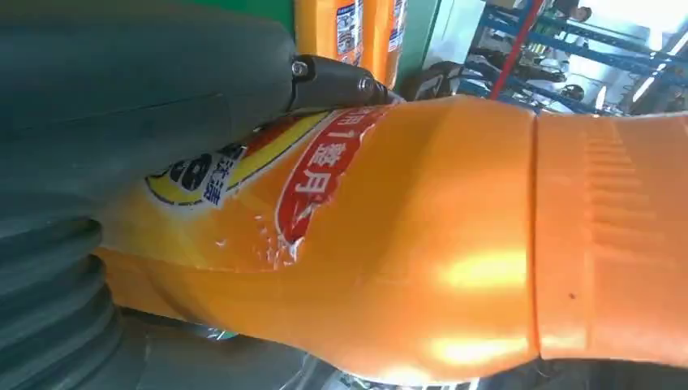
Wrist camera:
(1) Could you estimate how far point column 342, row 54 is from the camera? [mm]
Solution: 374
